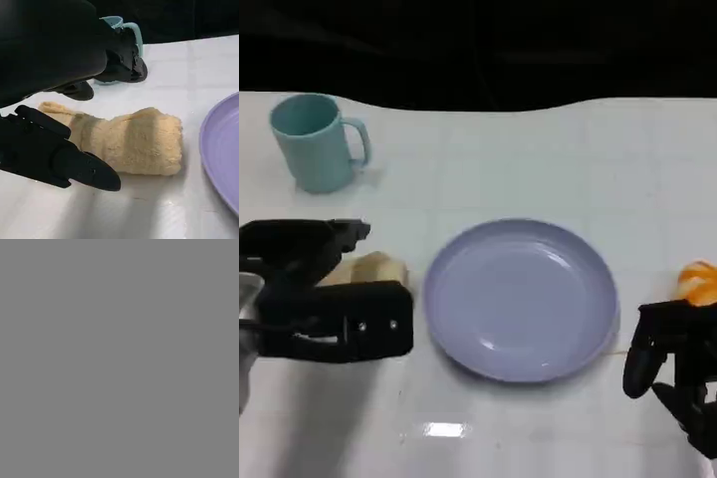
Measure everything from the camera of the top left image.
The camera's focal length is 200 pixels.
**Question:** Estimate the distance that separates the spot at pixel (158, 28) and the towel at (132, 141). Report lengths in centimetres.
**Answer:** around 50.9 centimetres

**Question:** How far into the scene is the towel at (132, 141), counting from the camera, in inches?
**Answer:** around 6.8 inches

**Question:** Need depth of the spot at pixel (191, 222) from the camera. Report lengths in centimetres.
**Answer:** around 14.9 centimetres

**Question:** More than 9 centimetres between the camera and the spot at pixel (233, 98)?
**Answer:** yes

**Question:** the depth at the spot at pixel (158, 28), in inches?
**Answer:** around 22.8 inches

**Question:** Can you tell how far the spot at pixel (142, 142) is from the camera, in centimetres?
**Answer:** around 16.9 centimetres

